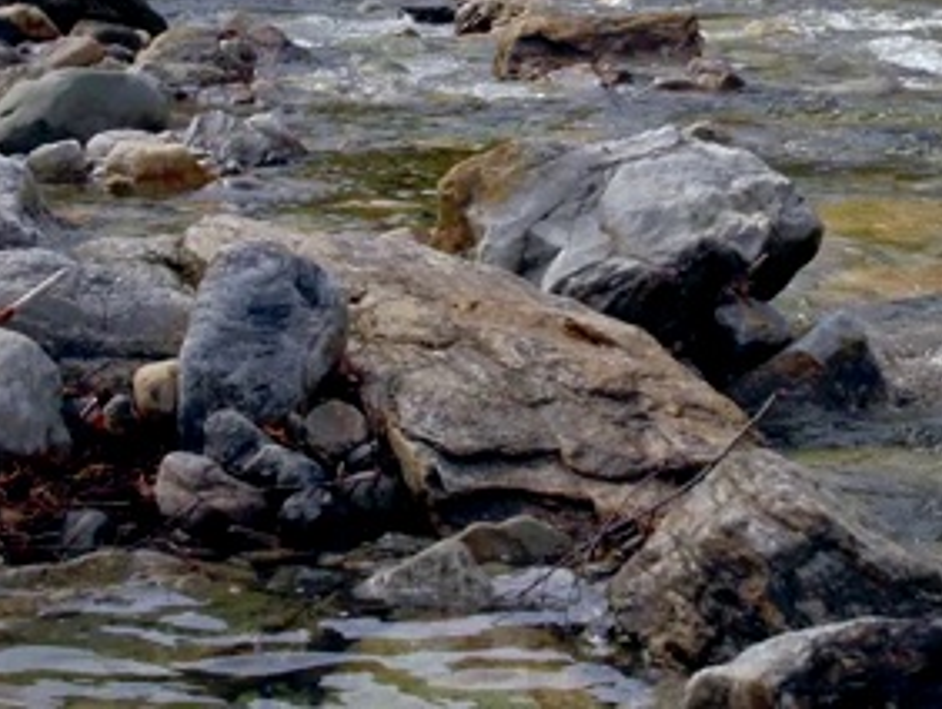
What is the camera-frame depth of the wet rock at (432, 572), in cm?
416.0
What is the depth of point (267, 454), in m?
4.61
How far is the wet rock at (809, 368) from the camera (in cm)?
554.7
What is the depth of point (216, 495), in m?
4.49
